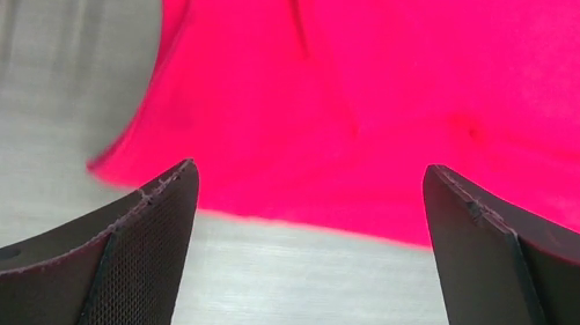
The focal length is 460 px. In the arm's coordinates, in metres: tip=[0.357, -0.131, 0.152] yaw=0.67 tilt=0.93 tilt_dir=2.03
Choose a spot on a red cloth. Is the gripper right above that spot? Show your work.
Red cloth: at (389, 7)
Going straight down, the gripper lands at: (256, 154)
Offset right in the picture ≈ 0.087 m
Offset up in the picture ≈ 0.097 m
Picture right, in the arm's axes = (cos(yaw), sin(yaw)) = (cos(0.67), sin(0.67)) = (0.784, 0.621)
Picture up, in the arm's axes = (-sin(yaw), cos(yaw)) = (-0.621, 0.784)
Move = offset right × picture right + offset up × picture up = 0.087 × (0.784, 0.621) + 0.097 × (-0.621, 0.784) = (0.008, 0.130) m
Goal = tip + move = (0.357, -0.131) + (0.008, 0.130) = (0.365, -0.001) m
Length of the move = √(0.008² + 0.130²) = 0.130 m
Lined up (within 0.02 m)? 0.130 ≥ 0.02, so no
